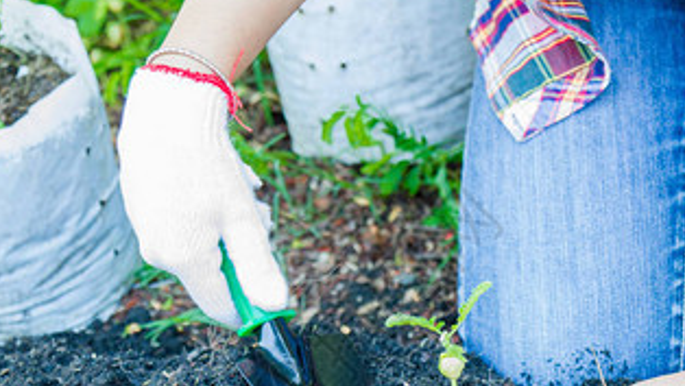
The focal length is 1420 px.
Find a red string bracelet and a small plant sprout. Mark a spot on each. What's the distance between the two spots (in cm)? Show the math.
Red string bracelet: pixel (199, 77), depth ≈ 90.6 cm
Small plant sprout: pixel (448, 343), depth ≈ 87.3 cm
Gap in the image plane ≈ 23.1 cm
Depth gap = 90.6 - 87.3 = 3.3 cm
Straight-line distance = sqrt(gap in the image plane^2 + depth gap^2) = sqrt(23.1^2 + 3.3^2) = 23.3 cm
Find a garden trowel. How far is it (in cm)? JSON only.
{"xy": [295, 360], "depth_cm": 94.7}
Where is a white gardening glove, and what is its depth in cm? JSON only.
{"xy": [193, 193], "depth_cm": 89.9}
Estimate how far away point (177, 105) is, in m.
0.902
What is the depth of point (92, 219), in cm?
109.5
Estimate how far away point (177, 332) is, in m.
1.110
